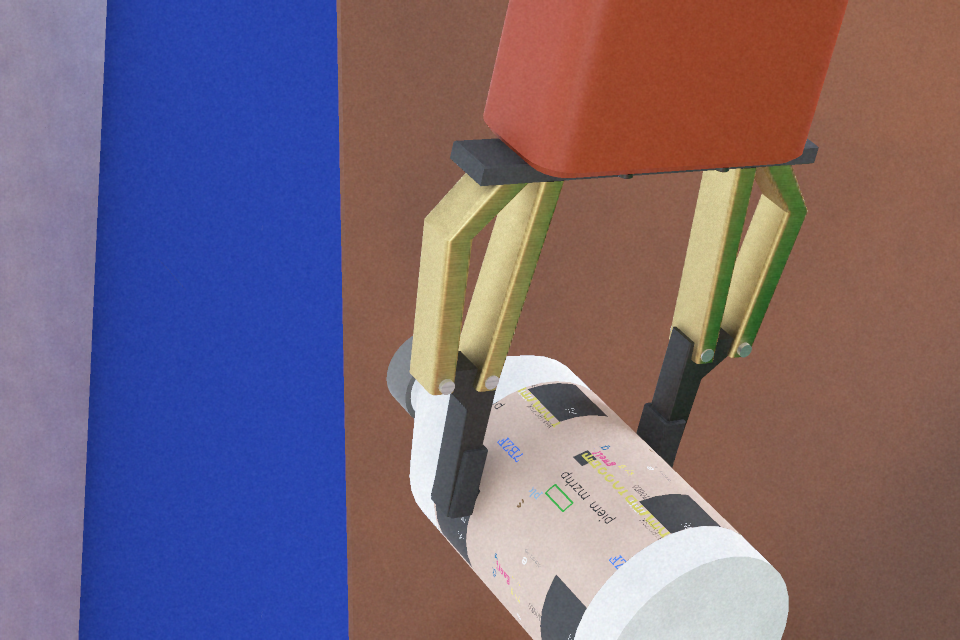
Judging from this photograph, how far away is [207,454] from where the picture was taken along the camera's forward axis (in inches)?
67.35

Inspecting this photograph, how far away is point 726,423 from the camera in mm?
869

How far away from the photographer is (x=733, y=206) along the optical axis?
2.173 ft

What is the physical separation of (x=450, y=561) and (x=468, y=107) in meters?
0.21

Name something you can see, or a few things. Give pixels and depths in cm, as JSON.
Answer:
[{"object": "bottle", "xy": [589, 519], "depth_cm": 64.5}]

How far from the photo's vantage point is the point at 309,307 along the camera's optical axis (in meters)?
1.77

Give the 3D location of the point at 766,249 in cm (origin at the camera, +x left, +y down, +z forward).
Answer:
(-8.7, -2.1, 68.5)

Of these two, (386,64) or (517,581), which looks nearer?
(517,581)

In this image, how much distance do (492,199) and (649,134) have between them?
0.151 ft

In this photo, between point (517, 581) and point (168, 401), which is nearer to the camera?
point (517, 581)

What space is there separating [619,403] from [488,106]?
0.28 meters

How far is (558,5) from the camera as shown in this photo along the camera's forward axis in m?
0.59

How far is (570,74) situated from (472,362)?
0.10m

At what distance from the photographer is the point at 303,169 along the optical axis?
1.83 m

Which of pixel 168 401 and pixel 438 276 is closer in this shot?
pixel 438 276

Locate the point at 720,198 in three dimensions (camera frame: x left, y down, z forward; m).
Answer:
(-0.071, -0.036, 0.665)

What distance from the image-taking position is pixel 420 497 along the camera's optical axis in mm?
705

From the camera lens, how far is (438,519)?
0.70 metres
